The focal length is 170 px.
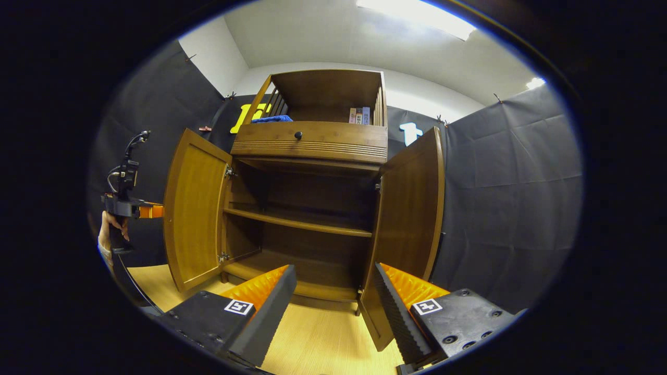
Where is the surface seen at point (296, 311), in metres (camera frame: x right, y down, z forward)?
(-0.136, 0.489, 0.441)

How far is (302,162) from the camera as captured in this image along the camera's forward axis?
0.534m

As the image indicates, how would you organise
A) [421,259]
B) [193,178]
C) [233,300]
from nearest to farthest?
[233,300]
[421,259]
[193,178]

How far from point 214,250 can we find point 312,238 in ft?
1.734

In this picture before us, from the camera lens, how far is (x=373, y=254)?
46.6 cm

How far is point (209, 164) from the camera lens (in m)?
0.440

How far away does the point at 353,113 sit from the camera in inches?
31.52

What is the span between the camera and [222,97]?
1021 mm

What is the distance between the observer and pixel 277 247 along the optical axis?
87.5 cm

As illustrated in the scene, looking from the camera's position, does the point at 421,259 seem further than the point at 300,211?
No

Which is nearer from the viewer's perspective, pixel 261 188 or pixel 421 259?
pixel 421 259

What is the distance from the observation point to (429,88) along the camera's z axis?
1.519 m

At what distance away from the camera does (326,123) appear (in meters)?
0.540

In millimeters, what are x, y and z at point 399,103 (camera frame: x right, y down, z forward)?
(657, -1014, 1383)

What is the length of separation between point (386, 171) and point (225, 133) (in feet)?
4.006

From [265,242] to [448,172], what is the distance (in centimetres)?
136.4

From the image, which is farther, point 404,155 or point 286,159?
point 286,159

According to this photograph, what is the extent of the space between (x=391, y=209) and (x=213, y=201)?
22.73 inches

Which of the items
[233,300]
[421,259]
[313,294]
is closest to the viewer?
[233,300]

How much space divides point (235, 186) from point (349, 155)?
1.573ft

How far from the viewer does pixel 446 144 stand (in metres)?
1.074

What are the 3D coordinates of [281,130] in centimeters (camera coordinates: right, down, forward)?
(-19.2, -25.1, 54.7)

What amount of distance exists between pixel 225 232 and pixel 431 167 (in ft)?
2.324
